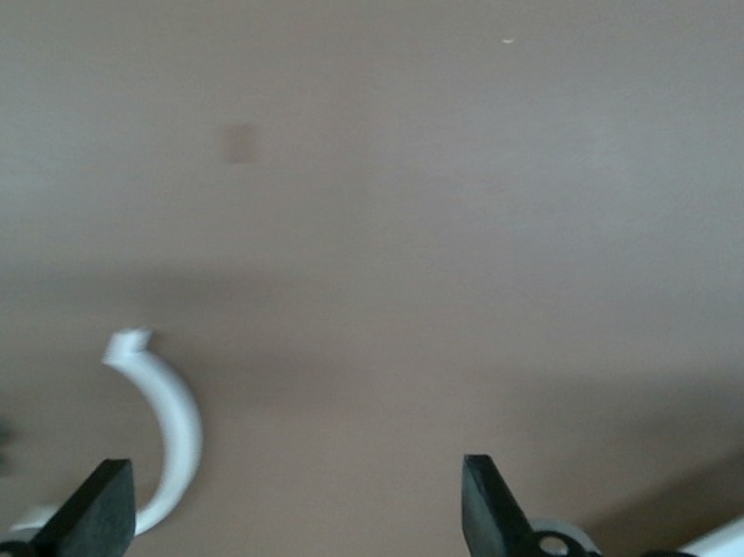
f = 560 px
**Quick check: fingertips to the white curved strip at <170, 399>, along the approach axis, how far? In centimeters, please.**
Roughly 26.3 cm.

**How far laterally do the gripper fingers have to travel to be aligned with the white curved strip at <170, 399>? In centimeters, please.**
Left: 12.0 cm.

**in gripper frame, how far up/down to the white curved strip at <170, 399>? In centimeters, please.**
Down: 7.1 cm.

